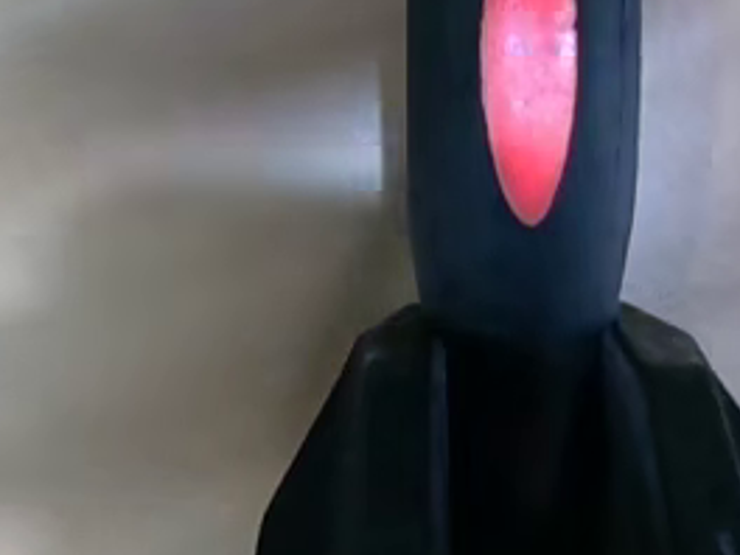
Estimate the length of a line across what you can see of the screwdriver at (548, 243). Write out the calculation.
Physical size ~ 2.0 cm
Endpoints: (413, 243), (626, 243)
Size in pixels = 626 - 413 = 213 px
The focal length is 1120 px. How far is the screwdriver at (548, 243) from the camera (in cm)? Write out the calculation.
Depth = focal length * physical size / size in pixels = 1120 * 2.0 / 213 = 10.5 cm
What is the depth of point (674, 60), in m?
0.127
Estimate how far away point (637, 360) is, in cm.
10.4
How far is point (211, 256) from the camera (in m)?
0.122
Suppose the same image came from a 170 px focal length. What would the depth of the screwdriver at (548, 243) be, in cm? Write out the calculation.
Depth = focal length * physical size / size in pixels = 170 * 2.0 / 213 = 1.6 cm
